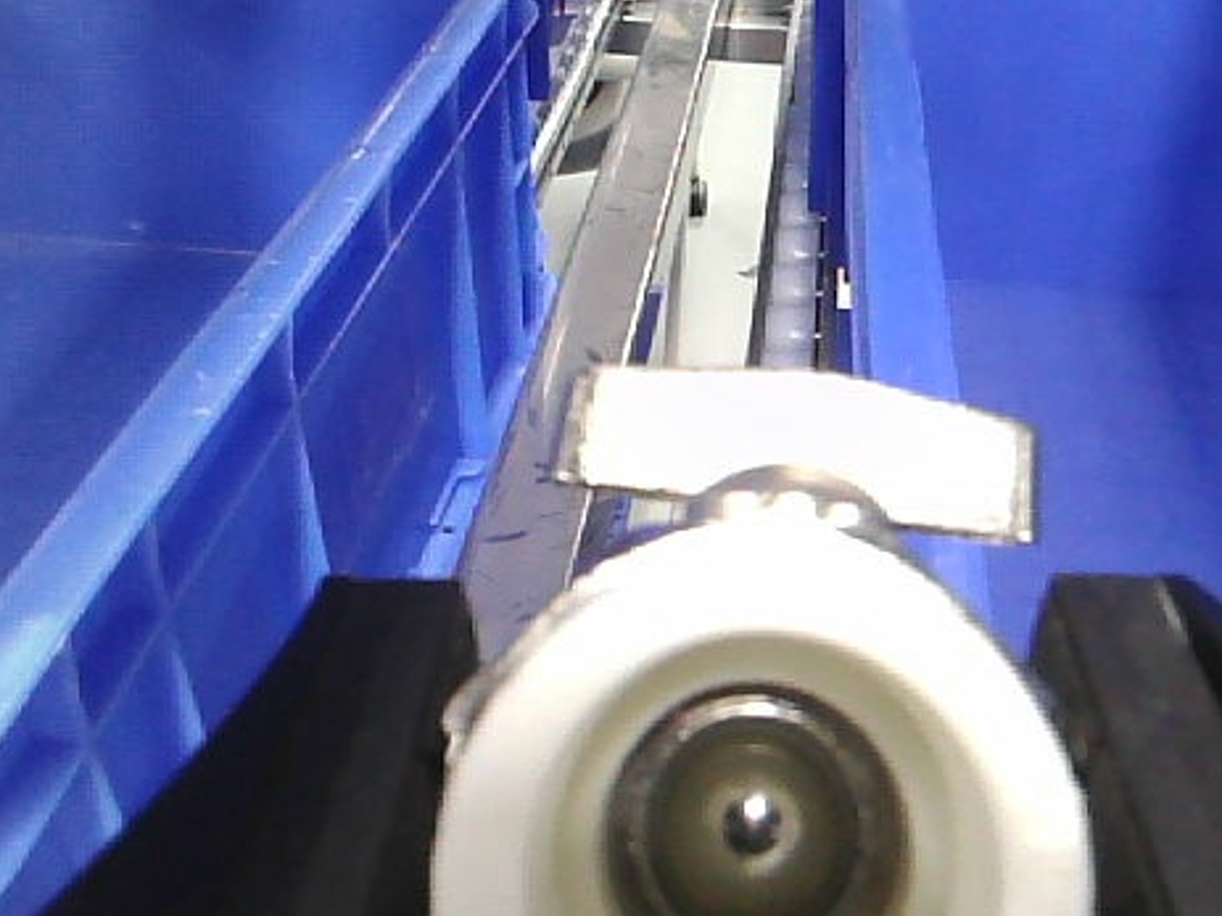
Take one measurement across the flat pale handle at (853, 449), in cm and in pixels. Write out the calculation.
Physical span ≈ 4.6 cm
Edges: (569, 411), (1032, 474)
Apparent span = sqrt((1032 - 569)^2 + (474 - 411)^2) = 467 px
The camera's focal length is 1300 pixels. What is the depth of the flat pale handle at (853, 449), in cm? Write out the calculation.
Distance from the camera = focal length * physical span / apparent span = 1300 * 4.6 / 467 = 12.8 cm
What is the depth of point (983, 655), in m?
0.09
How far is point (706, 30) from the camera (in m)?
0.84
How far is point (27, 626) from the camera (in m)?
0.20
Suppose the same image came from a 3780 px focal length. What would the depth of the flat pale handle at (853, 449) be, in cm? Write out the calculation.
Distance from the camera = focal length * physical span / apparent span = 3780 * 4.6 / 467 = 37.2 cm
